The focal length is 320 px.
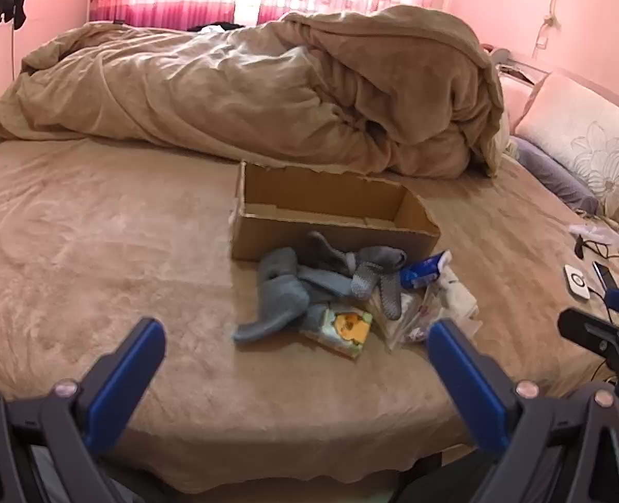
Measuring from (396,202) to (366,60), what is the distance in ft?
0.839

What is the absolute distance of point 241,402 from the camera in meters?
0.256

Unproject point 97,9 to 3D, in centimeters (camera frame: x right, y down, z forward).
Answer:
(-188.9, -215.4, 172.3)

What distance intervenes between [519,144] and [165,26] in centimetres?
278.0

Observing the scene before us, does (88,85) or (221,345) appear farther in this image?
(88,85)

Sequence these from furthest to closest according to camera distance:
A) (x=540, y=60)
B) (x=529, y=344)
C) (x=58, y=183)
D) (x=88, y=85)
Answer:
1. (x=540, y=60)
2. (x=88, y=85)
3. (x=58, y=183)
4. (x=529, y=344)

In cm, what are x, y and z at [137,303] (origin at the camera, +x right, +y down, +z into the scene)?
(-17.4, 5.5, 28.8)

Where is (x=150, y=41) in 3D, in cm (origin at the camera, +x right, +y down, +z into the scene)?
(-39.9, -52.7, 59.6)

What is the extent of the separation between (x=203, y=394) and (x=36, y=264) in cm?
25.5

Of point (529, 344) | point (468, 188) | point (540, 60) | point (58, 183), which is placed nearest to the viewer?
point (529, 344)

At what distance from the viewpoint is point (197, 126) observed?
1.715 ft

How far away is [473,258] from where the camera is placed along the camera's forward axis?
478 millimetres

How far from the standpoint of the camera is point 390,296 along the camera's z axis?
0.329m

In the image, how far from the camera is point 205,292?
319mm

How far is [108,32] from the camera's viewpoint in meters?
0.605

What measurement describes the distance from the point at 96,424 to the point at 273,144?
1.790 feet

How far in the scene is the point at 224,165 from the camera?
539mm

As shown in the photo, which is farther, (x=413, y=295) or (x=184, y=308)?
(x=413, y=295)

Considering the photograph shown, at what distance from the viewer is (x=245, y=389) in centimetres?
26.4

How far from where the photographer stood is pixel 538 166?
1031mm

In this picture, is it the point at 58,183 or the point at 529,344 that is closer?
the point at 529,344

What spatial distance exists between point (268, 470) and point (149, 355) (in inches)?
10.52

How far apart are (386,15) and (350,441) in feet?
1.973
